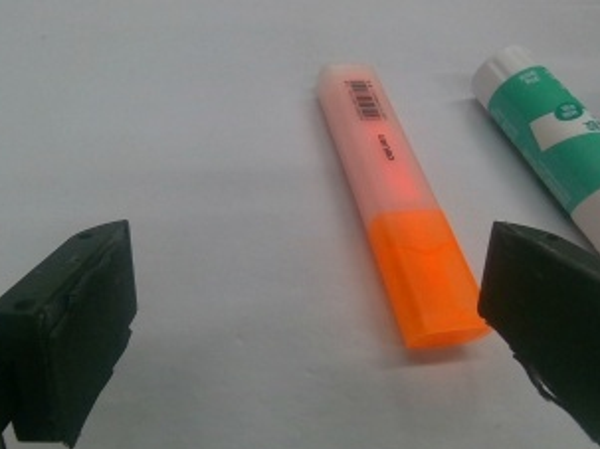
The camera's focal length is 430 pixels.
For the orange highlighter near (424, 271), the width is 0.9 inches.
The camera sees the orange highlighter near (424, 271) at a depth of 4.8 inches.
